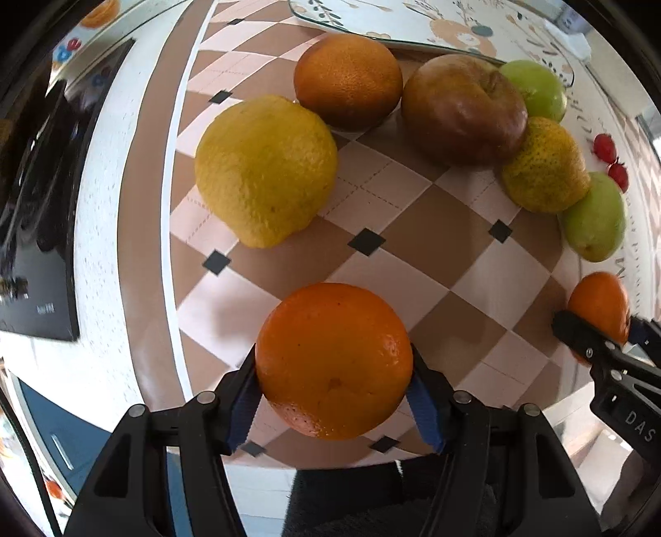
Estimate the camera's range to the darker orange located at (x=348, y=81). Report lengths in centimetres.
8 cm
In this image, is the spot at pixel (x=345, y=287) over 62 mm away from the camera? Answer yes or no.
yes
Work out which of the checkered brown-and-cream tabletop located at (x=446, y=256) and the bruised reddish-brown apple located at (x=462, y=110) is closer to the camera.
the bruised reddish-brown apple
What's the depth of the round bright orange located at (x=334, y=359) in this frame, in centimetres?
8 cm
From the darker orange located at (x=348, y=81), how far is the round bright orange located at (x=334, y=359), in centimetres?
11 cm
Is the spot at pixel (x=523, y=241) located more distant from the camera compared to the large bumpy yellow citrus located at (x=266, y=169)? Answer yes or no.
yes
